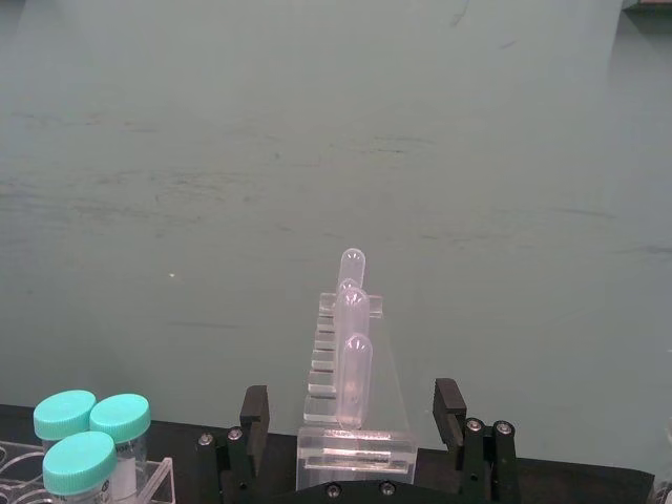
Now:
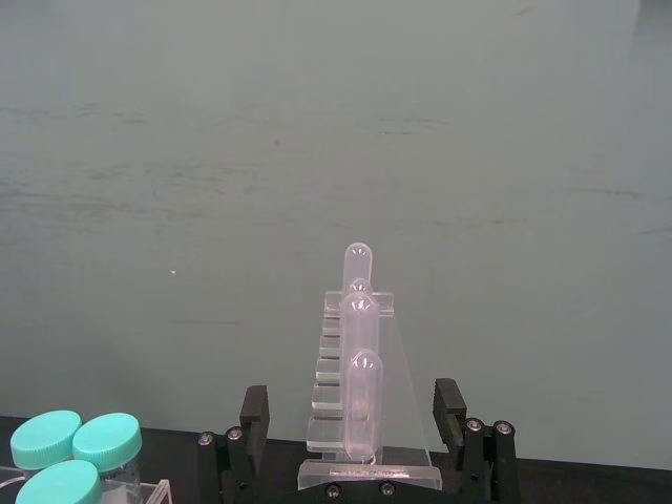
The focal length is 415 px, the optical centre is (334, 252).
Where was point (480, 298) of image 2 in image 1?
[464, 308]
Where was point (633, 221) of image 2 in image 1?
[607, 239]
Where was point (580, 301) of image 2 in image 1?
[558, 313]
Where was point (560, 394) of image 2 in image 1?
[538, 402]
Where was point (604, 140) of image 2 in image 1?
[580, 163]
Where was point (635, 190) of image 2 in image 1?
[609, 210]
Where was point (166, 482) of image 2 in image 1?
[169, 460]
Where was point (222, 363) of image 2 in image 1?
[214, 366]
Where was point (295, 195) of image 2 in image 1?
[292, 205]
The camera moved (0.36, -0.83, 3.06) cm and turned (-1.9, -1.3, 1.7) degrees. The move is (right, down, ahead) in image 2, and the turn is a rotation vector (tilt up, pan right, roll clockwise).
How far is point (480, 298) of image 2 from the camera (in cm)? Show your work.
Same point in image 1: (464, 308)
Lens distortion: small
Without the rotation = (464, 308) rotated by (1.9, 1.3, -1.7) degrees = (475, 290)
Disparity in y = 290 - 298 = -8 px, too small to triangulate
Depth ≈ 59.9 cm
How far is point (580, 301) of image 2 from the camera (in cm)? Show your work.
Same point in image 1: (558, 313)
Lens distortion: small
Without the rotation = (558, 313) rotated by (1.9, 1.3, -1.7) degrees = (571, 293)
Disparity in x = 571 - 580 = -9 px, too small to triangulate
Depth ≈ 58.5 cm
